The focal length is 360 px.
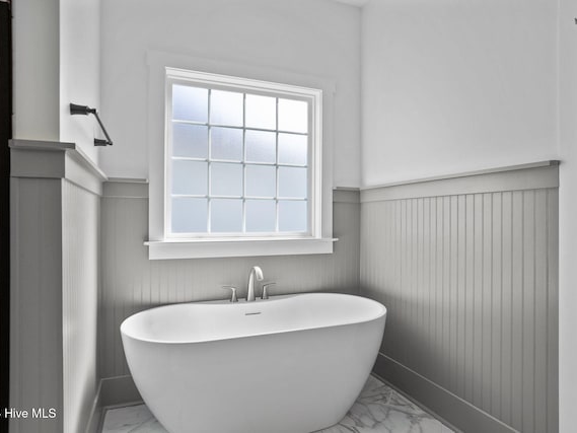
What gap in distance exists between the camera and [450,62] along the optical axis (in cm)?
203

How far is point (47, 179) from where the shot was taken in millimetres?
1098

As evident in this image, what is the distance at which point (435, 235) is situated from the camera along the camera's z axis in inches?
82.7

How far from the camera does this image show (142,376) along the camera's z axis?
1602mm

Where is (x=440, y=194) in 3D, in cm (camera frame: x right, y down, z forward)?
(86, -13, 207)

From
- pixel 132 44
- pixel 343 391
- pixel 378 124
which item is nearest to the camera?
pixel 343 391

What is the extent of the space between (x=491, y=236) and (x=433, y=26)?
1.28m

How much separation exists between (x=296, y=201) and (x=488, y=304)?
1467mm

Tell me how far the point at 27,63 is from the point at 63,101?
0.14m

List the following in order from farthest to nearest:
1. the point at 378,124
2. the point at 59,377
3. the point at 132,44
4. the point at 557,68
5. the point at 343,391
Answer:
the point at 378,124 > the point at 132,44 > the point at 343,391 > the point at 557,68 > the point at 59,377

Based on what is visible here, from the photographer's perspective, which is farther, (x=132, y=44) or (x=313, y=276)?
(x=313, y=276)

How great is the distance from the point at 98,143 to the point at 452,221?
187cm

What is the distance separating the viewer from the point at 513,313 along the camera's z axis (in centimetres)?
166

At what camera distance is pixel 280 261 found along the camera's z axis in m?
2.57

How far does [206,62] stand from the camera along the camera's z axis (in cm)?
237

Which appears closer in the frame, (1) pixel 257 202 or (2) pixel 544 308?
(2) pixel 544 308

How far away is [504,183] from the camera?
67.2 inches

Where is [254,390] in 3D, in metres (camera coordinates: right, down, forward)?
(-0.16, 0.79, 1.66)

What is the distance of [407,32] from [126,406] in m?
2.88

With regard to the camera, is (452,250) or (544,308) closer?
(544,308)

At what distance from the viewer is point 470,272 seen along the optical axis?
187cm

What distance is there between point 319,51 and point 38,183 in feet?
7.22

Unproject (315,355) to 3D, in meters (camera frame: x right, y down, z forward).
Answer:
(0.13, 0.66, 1.74)
